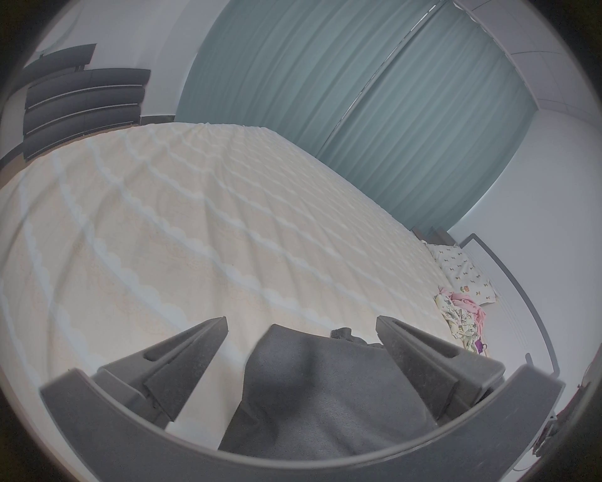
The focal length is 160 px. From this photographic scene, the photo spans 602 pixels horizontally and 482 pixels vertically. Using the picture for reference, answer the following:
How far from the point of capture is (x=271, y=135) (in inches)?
35.16

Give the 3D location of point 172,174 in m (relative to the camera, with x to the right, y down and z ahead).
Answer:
(-0.219, -0.115, 0.225)

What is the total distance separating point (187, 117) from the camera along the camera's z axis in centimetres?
130.8

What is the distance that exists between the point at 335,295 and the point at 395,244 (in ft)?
1.86

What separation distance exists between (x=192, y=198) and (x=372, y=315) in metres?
0.36

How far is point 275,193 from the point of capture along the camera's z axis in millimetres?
369

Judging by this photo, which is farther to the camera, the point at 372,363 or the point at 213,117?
the point at 213,117

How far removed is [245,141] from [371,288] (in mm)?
637

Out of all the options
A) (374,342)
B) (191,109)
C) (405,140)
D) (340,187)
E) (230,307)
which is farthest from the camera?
(191,109)

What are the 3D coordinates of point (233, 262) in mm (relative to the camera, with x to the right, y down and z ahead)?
(-81, 26, 187)

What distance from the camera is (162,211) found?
173 mm

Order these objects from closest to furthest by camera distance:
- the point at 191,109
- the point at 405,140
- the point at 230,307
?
the point at 230,307 < the point at 405,140 < the point at 191,109

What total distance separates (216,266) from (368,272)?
316 mm

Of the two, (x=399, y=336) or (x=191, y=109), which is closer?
(x=399, y=336)

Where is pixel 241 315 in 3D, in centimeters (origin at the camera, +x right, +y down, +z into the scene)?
(-5.9, 7.6, 15.1)

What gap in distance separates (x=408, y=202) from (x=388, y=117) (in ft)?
2.73

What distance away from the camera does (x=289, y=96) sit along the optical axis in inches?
44.51

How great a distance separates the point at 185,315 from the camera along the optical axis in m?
0.12

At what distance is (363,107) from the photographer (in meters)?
1.06

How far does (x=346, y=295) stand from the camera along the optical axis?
26.1 cm

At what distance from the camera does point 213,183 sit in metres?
0.27

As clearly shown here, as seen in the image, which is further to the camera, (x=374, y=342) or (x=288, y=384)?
(x=374, y=342)

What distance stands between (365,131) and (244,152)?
4.033 feet
